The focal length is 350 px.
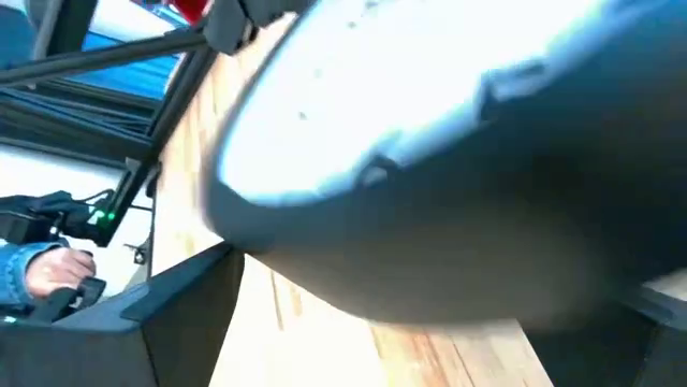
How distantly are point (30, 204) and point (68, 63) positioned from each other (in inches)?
14.39

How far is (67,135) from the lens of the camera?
48.5 centimetres

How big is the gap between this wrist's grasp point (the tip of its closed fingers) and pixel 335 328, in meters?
0.093

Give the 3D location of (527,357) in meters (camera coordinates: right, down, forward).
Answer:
(0.063, 0.055, 0.117)

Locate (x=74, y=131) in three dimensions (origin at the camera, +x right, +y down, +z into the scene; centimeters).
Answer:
(-37.7, -8.9, 48.6)

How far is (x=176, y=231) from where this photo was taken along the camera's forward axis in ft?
1.349

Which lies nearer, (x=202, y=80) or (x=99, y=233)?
(x=202, y=80)

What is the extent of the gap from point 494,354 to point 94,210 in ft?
2.397

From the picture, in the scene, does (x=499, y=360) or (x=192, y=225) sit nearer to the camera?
(x=499, y=360)

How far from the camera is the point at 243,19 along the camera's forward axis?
0.700 ft

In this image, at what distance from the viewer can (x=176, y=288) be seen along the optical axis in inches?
2.86

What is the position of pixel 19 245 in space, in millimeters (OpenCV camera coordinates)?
(-546, 86, 585)

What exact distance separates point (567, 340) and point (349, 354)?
11.7cm

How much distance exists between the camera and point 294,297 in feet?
0.711

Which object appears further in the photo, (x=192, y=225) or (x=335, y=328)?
(x=192, y=225)

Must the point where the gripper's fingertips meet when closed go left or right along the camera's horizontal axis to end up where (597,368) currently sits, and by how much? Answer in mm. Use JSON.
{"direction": "right", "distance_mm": 41}

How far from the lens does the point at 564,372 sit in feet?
0.258

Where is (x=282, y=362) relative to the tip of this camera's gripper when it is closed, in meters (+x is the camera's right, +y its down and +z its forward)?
(-0.047, 0.083, 0.101)

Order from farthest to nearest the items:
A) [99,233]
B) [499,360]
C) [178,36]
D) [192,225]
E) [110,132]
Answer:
[99,233] > [110,132] > [178,36] > [192,225] > [499,360]

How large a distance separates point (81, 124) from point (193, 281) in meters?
0.541

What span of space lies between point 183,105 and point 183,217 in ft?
0.643

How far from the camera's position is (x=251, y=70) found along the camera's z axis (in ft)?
1.191

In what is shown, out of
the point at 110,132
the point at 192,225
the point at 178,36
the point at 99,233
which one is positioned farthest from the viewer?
the point at 99,233

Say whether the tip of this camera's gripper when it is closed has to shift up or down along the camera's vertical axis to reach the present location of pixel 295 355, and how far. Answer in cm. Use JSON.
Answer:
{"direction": "down", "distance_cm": 7.5}

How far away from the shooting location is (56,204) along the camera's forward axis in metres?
0.616

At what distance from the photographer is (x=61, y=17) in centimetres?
59.7

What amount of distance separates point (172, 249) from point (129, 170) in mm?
242
